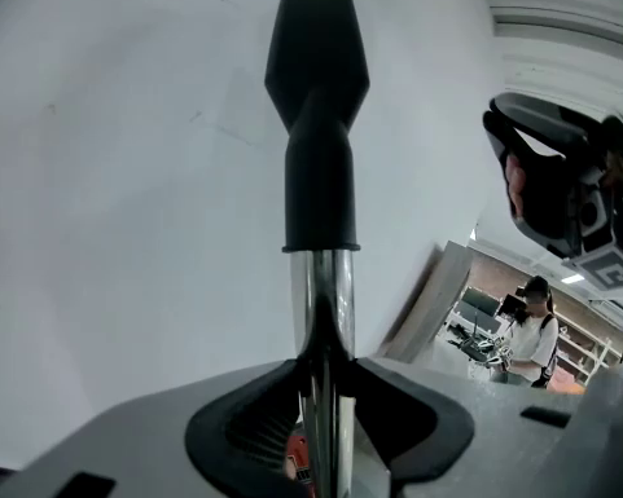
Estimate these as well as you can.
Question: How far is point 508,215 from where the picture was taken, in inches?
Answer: Maybe 117.5 inches.

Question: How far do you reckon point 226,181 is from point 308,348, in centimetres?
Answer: About 21.7 centimetres.

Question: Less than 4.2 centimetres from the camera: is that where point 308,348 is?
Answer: no

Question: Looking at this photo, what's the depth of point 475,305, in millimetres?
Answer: I'd estimate 2658 millimetres.

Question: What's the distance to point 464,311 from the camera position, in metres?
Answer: I'd estimate 2.786 metres.

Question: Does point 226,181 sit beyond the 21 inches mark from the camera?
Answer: no

